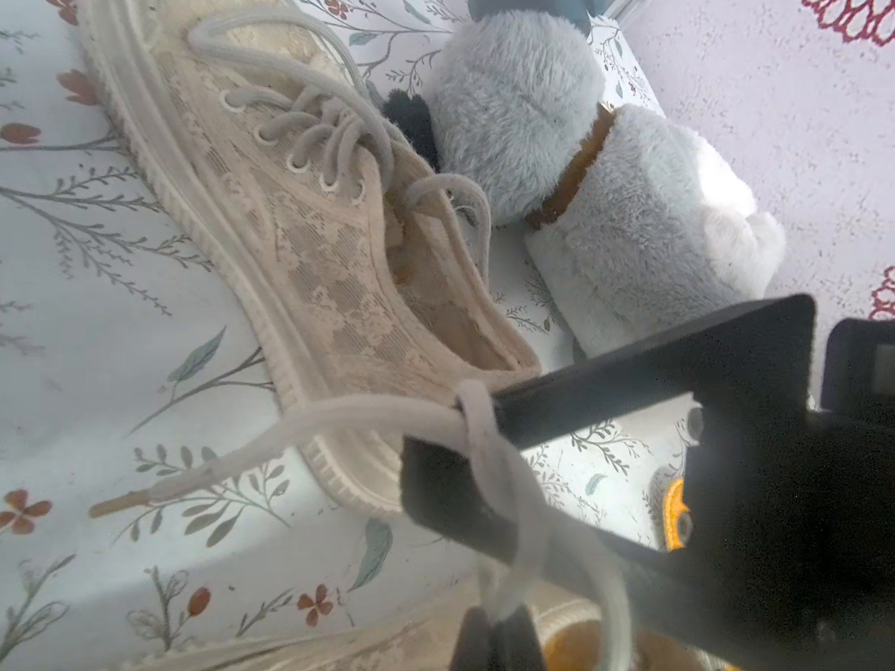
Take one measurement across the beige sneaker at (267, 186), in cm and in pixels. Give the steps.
Physical size ≈ 8.3 cm
Edge pixels: (189, 233), (381, 118)
Size in the image = √((381 - 189)² + (233 - 118)²) = 224 px
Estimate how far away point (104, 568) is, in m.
0.141
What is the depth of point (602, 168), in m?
0.258
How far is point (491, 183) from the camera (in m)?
0.255
